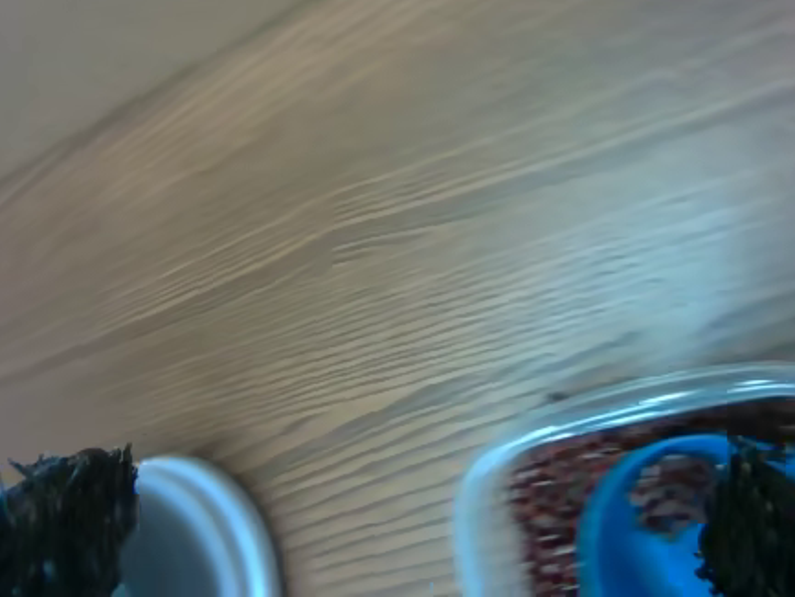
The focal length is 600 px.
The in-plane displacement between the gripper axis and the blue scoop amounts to 79 mm right and 122 mm down.
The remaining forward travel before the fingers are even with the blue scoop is 83 mm.
